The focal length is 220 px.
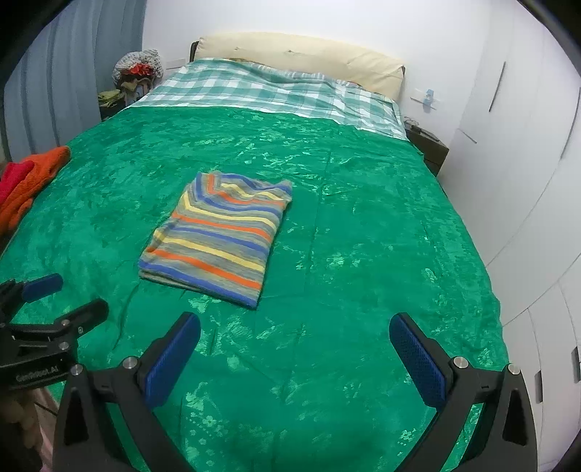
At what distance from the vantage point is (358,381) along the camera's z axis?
8.99 inches

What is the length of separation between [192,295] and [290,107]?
112.2cm

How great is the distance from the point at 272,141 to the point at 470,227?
4.598ft

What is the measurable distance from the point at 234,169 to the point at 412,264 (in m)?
0.441

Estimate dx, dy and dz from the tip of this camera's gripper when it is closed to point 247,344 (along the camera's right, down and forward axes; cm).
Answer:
(-5.6, 8.0, 11.5)

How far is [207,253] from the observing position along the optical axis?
0.301 m

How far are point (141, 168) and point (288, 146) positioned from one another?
1.443 ft

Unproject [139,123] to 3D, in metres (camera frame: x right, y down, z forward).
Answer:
(-0.729, -0.589, 0.743)

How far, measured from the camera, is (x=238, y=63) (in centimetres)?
114.6

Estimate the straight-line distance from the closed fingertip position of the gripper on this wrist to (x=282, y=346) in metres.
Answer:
0.148

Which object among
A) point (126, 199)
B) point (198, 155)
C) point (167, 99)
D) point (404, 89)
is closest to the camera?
point (126, 199)

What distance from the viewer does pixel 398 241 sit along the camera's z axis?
0.398 meters

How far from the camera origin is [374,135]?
35.33 inches

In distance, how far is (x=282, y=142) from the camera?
0.647 m

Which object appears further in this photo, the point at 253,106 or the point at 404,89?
the point at 404,89

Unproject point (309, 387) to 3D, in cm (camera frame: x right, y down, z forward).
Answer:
(1.8, 16.2, 21.9)

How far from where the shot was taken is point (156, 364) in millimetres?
63

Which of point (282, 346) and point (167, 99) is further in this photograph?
point (167, 99)

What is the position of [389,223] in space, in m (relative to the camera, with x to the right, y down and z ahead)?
(0.202, -0.051, 0.434)

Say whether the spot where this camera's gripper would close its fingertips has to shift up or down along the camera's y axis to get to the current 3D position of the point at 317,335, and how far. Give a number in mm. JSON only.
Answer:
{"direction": "down", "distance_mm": 76}

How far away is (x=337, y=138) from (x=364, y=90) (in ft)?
2.785

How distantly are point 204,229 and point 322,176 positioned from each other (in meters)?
0.321

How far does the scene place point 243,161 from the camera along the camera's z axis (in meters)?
0.527

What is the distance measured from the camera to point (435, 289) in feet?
1.079

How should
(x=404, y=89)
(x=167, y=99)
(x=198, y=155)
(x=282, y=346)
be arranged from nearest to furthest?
1. (x=282, y=346)
2. (x=198, y=155)
3. (x=167, y=99)
4. (x=404, y=89)

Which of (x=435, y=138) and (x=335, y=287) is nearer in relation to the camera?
(x=335, y=287)

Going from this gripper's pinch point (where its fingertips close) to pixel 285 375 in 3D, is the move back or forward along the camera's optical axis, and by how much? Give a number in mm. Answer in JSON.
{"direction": "forward", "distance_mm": 97}
